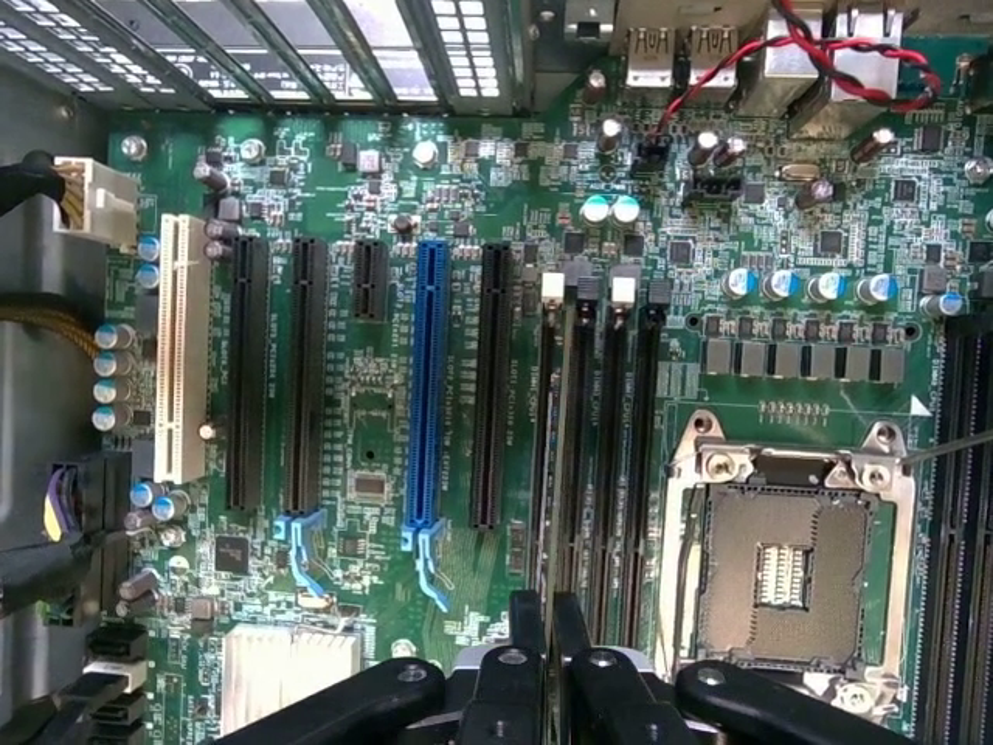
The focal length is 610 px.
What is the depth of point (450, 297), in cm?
20.1
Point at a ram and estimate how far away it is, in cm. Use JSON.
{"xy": [559, 486], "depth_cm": 19.8}
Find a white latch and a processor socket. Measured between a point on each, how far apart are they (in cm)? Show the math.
White latch: at (553, 287), depth: about 18.1 cm
Processor socket: at (784, 559), depth: about 19.5 cm
Offset in the image plane: about 11.4 cm
Depth offset = 19.5 - 18.1 = 1.4 cm
Total distance = sqrt(offset in the image plane^2 + depth offset^2) = sqrt(11.4^2 + 1.4^2) = 11.5 cm
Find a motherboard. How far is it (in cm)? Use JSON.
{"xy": [373, 421], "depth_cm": 20.5}
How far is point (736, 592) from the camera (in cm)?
19.5
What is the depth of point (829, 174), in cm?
19.0
